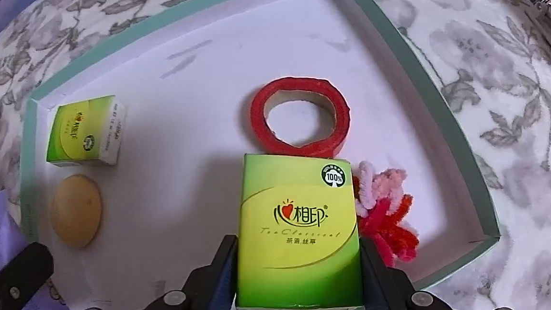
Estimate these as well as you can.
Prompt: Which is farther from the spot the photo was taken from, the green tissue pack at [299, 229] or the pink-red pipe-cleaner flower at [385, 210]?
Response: That would be the pink-red pipe-cleaner flower.

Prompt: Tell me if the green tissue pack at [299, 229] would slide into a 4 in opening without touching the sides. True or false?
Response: True

